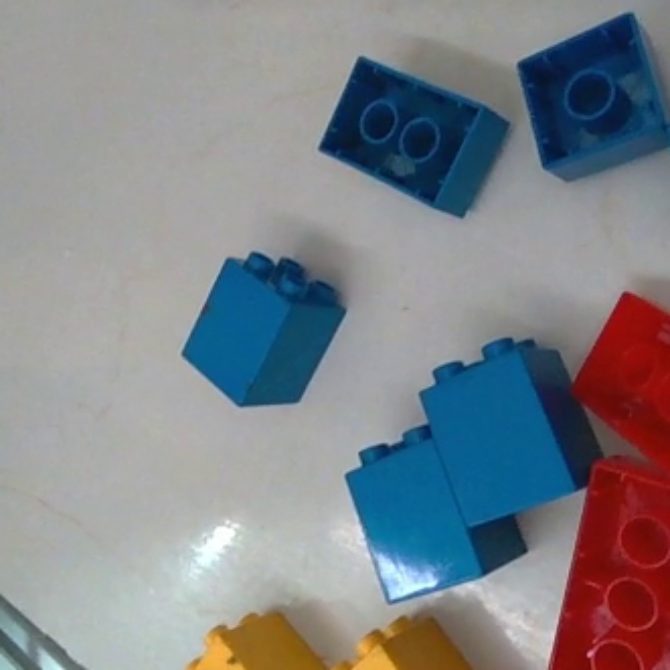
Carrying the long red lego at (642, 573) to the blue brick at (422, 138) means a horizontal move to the left in the frame.
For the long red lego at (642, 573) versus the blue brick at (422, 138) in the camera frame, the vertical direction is down.
